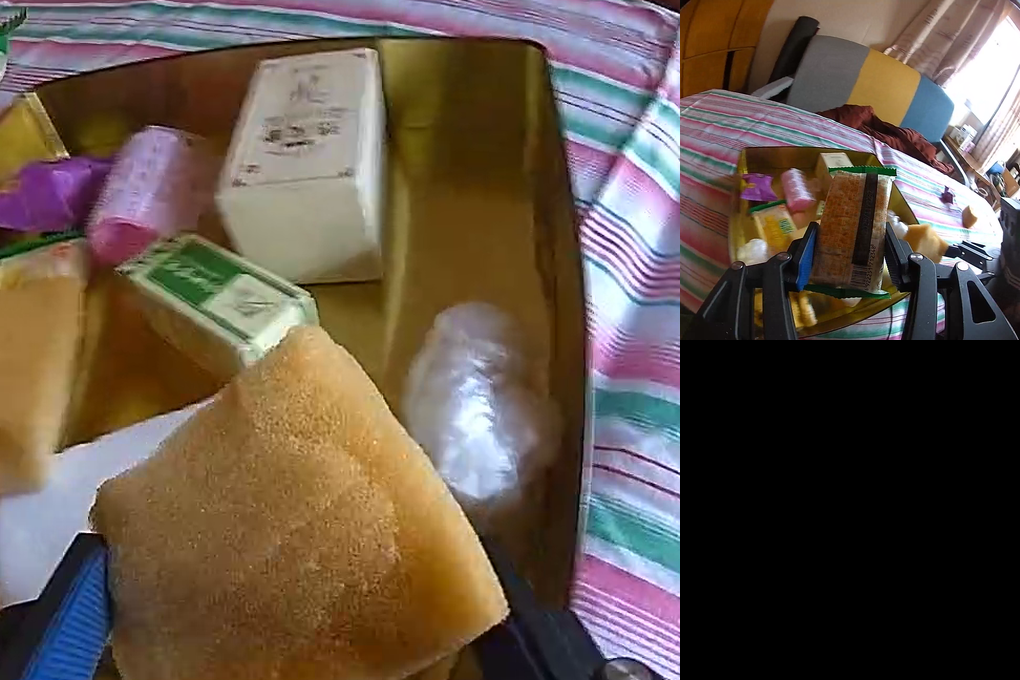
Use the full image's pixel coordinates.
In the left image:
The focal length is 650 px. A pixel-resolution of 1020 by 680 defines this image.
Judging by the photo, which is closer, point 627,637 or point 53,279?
point 627,637

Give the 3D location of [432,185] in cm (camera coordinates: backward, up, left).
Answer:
(-27.7, 6.8, -4.1)

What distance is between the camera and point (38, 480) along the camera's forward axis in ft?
0.599

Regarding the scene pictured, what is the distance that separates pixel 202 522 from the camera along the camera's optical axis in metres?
0.101

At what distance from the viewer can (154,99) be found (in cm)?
31.4

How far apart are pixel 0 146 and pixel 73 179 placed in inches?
2.15

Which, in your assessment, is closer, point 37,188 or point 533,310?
point 533,310

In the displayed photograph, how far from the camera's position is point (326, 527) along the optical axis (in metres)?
0.093

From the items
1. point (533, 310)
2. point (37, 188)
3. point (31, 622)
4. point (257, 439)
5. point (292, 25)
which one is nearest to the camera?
point (31, 622)

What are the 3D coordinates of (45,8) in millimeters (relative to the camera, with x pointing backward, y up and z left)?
(-539, 338, 286)

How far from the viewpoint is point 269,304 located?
209 millimetres

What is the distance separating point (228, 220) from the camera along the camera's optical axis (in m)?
0.228

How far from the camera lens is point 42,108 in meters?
0.320

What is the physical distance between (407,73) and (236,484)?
233 millimetres

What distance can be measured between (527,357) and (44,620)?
0.464 feet

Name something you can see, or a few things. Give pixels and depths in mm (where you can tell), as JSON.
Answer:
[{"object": "box", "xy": [492, 141], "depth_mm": 288}, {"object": "purple wrapper", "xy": [36, 189], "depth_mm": 281}, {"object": "white carton", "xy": [308, 174], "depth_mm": 219}, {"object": "green-and-white pack", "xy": [214, 299], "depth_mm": 214}, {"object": "yellow sponge", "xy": [288, 551], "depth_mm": 94}, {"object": "clear plastic wad", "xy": [482, 409]}]

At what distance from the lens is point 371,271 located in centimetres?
24.5
